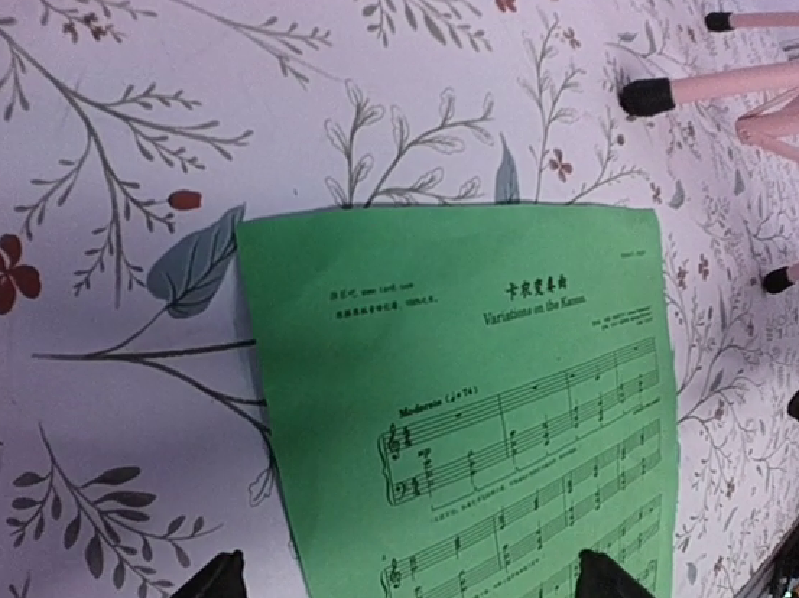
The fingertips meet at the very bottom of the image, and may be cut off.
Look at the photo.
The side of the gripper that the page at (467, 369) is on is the right.
